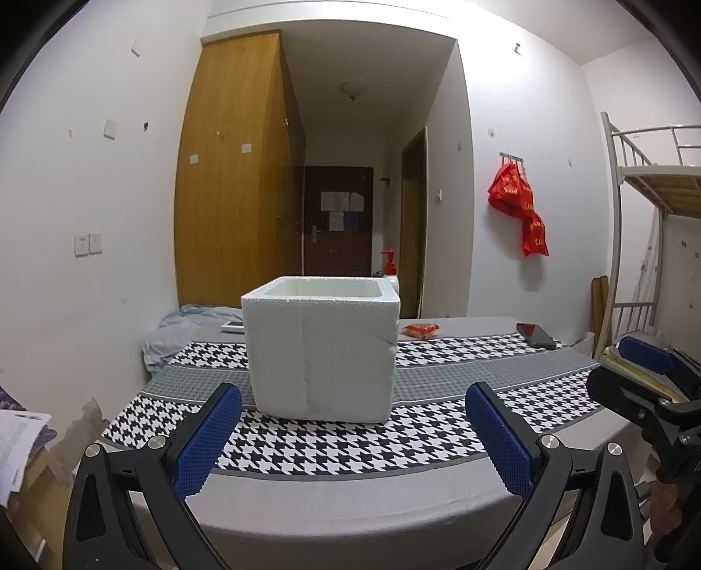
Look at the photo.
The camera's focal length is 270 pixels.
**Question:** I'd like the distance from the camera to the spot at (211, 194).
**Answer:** 1384mm

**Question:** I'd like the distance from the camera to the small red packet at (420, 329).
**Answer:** 622mm

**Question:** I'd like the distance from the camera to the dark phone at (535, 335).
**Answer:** 587mm

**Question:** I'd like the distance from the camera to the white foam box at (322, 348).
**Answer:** 297mm

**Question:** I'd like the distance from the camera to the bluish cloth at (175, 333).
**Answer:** 1214mm

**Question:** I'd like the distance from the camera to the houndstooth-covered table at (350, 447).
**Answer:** 283mm

